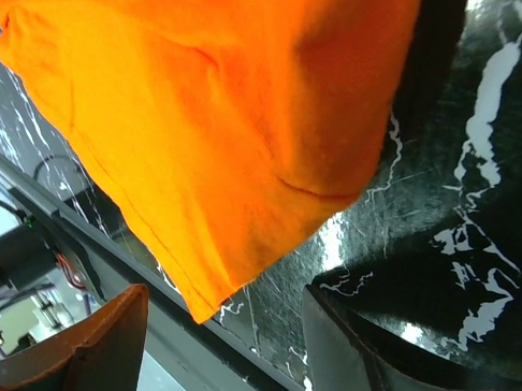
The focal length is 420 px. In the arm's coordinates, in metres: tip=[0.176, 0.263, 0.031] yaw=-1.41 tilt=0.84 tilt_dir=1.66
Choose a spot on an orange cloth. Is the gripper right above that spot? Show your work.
Orange cloth: pixel (222, 103)
Going straight down, the gripper lands at: (234, 286)
Offset right in the image ≈ -0.003 m
Offset up in the image ≈ 0.070 m
Image right, in the arm's axes = (cos(yaw), sin(yaw)) = (cos(-1.41), sin(-1.41)) = (0.160, -0.987)
Image up, in the arm's axes = (-sin(yaw), cos(yaw)) = (0.987, 0.160)
Move = offset right × image right + offset up × image up = -0.003 × (0.160, -0.987) + 0.070 × (0.987, 0.160) = (0.069, 0.014) m
Goal = tip + move = (0.176, 0.263) + (0.069, 0.014) = (0.245, 0.277) m
Length of the move = √(0.069² + 0.014²) = 0.070 m
Lined up (within 0.02 m)? 0.070 ≥ 0.02, so no
